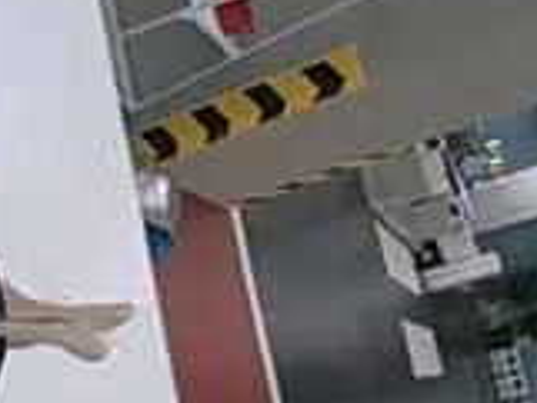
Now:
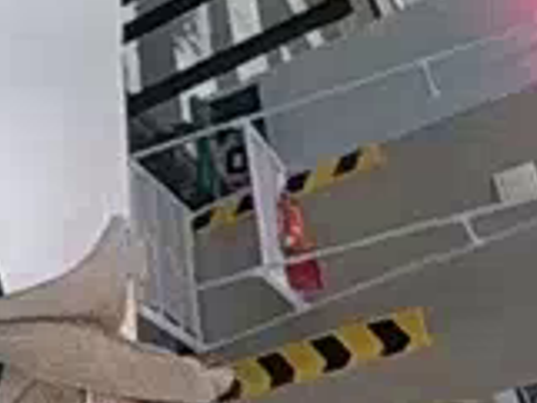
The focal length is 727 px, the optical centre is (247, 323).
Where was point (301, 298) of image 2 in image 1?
[233, 43]
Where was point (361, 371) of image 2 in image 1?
[296, 119]
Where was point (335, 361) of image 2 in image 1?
[270, 110]
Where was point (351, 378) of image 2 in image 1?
[286, 127]
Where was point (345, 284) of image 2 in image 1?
[277, 26]
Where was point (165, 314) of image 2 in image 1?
hidden
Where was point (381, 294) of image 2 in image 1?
[314, 38]
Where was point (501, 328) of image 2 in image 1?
[435, 64]
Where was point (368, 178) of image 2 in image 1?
out of view
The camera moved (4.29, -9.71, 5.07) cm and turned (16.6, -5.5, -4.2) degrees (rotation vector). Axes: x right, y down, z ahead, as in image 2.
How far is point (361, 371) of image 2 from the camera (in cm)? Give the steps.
Match in image 1: (296, 119)
Lens distortion: small
Without the rotation = (296, 119) rotated by (-16.6, 5.5, 4.2) degrees = (371, 340)
Parallax in y = 340 - 371 = -31 px
Pixels from centre = 340 - 323 = 17 px
Depth = (focal length * move down - pixels from centre * move ahead) / parallax = (727 * (-9.71) - 17 * 5.07) / (-31) = (-7059.17 - 86.19) / (-31) = -7145.36 / (-31) = 230.5 cm
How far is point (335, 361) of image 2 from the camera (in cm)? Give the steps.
Match in image 1: (270, 110)
Lens distortion: small
Without the rotation = (270, 110) rotated by (-16.6, 5.5, 4.2) degrees = (346, 330)
Parallax in y = 330 - 361 = -31 px
Pixels from centre = 330 - 323 = 7 px
Depth = (focal length * move down - pixels from centre * move ahead) / parallax = (727 * (-9.71) - 7 * 5.07) / (-31) = (-7059.17 - 35.49) / (-31) = -7094.66 / (-31) = 228.9 cm
